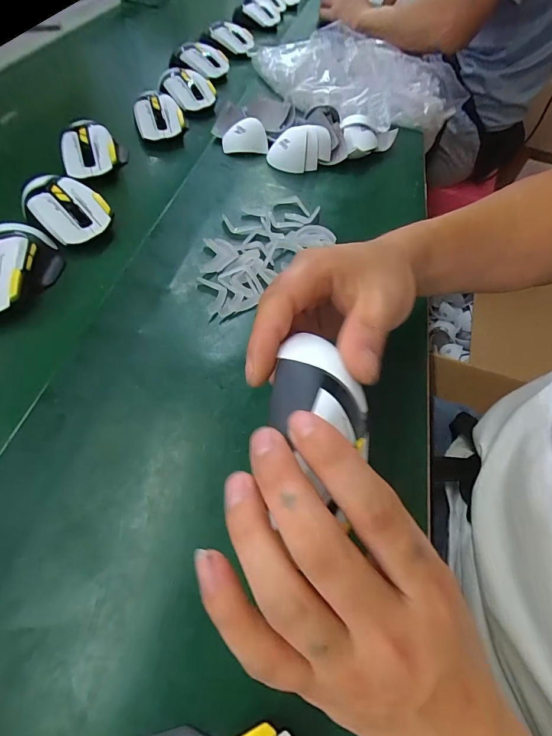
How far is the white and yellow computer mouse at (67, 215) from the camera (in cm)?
39.1
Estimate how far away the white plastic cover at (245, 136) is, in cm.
50.0
